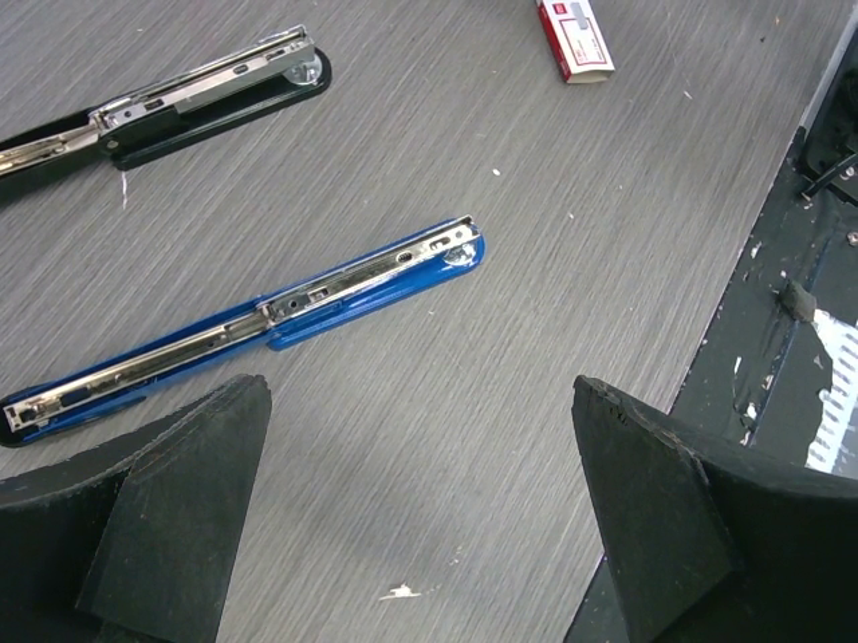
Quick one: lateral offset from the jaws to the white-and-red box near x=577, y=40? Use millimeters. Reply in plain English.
Centering the tool tip on the white-and-red box near x=577, y=40 calls for a sideways translation of 117 millimeters right.
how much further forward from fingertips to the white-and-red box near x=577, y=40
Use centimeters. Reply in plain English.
Looking down the gripper's axis, the fingertips are behind the white-and-red box near x=577, y=40 by 33.4 centimeters.
